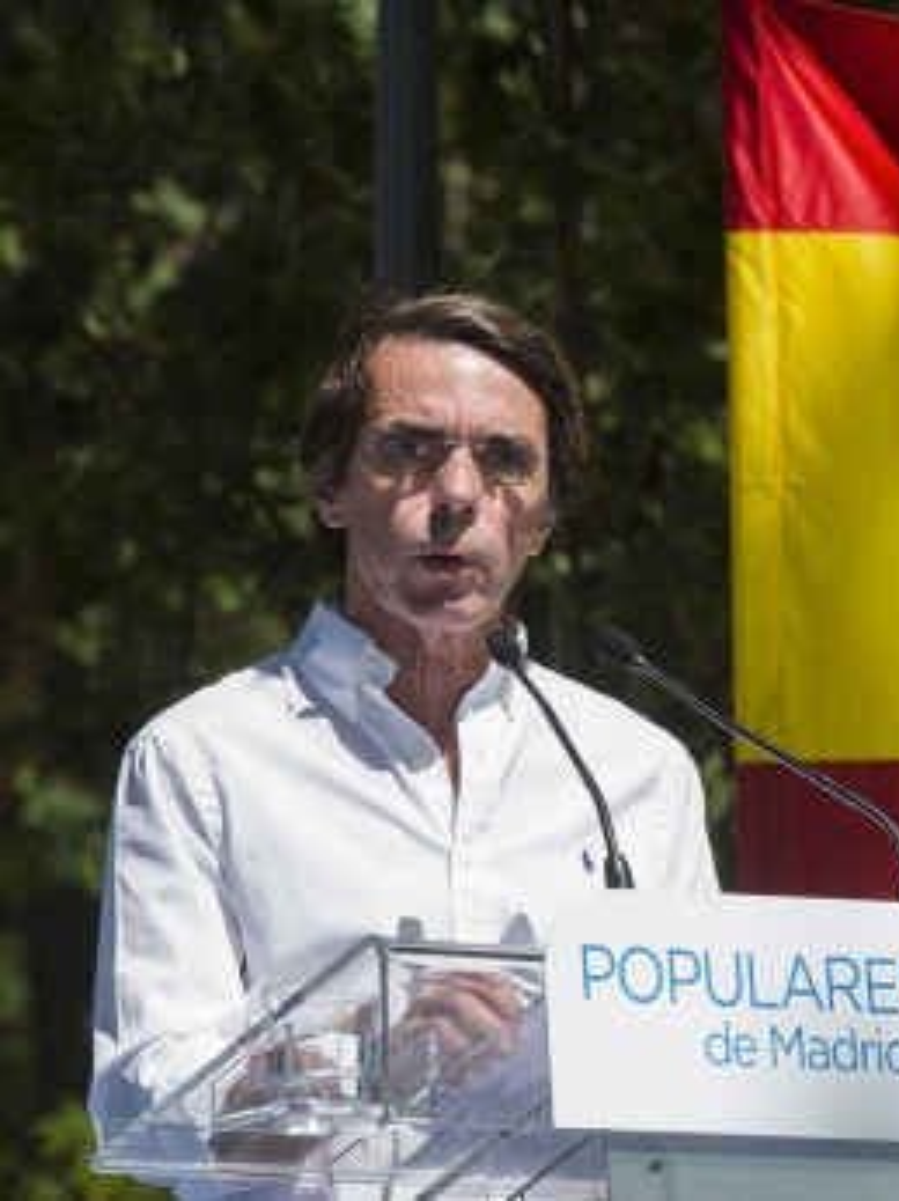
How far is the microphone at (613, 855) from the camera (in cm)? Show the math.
Opposite edges: (499, 624), (630, 888)
True span across the view ~ 25.9 cm
Span in the image = sqrt((630 - 499)**2 + (888 - 624)**2) = 295 px
Focal length ~ 9310 px
Depth = focal length * true span / span in the image = 9310 * 25.9 / 295 = 817.4 cm
